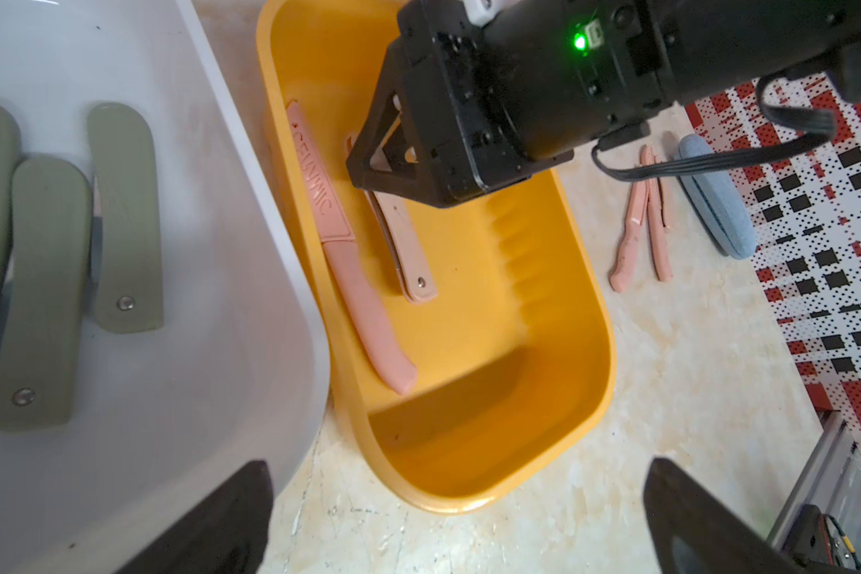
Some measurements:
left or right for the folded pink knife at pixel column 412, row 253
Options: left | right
left
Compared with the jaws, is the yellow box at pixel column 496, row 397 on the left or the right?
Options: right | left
right
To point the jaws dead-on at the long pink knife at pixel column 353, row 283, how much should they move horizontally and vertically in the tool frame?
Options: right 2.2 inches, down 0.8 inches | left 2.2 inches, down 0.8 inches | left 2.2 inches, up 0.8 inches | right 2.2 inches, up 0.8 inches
left 2.2 inches, down 0.8 inches
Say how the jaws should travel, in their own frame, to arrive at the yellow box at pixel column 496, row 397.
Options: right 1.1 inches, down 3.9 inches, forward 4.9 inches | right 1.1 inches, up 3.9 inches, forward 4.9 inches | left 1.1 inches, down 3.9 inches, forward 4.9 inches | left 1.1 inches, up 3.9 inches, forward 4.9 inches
right 1.1 inches, down 3.9 inches, forward 4.9 inches
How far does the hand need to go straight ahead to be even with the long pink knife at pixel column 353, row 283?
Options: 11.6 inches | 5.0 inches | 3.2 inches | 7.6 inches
5.0 inches
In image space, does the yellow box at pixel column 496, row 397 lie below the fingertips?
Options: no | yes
no
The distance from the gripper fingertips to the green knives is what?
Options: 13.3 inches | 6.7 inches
6.7 inches
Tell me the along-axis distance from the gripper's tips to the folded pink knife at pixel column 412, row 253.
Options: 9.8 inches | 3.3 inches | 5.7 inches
5.7 inches
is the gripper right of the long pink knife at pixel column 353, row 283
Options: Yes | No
Yes
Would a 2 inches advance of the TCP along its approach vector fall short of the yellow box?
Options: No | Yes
Yes
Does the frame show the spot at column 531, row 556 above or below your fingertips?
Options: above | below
below
